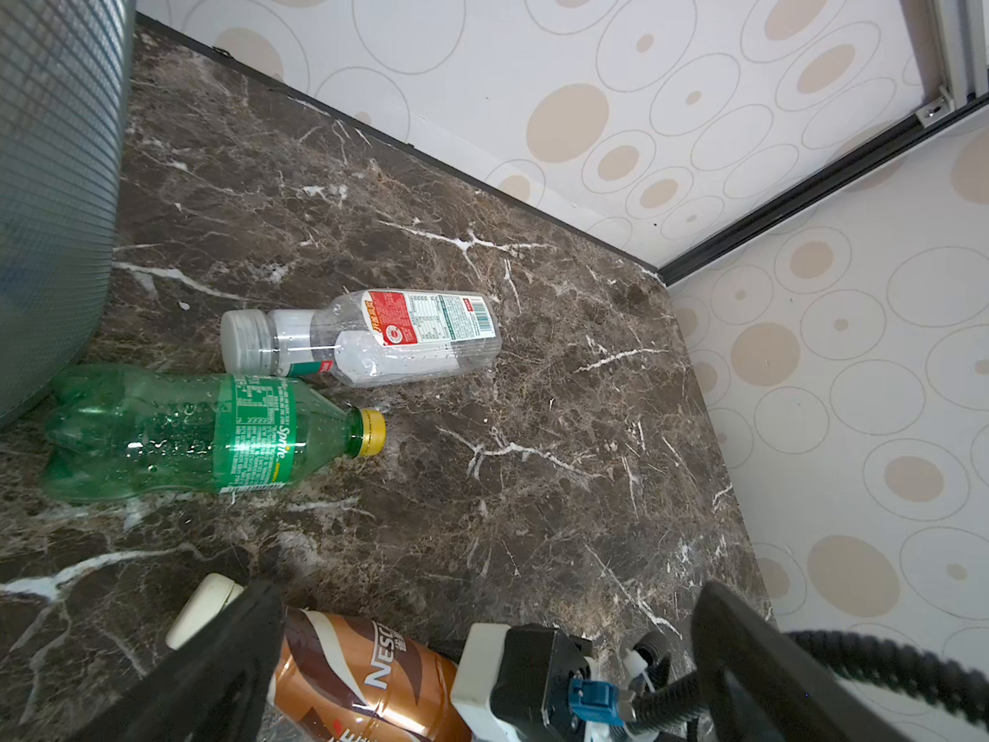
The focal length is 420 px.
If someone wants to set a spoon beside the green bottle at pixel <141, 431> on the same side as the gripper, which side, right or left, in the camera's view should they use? right
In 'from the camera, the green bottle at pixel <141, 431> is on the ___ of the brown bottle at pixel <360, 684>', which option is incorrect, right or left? right
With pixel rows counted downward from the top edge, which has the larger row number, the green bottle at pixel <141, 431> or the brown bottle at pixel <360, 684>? the brown bottle
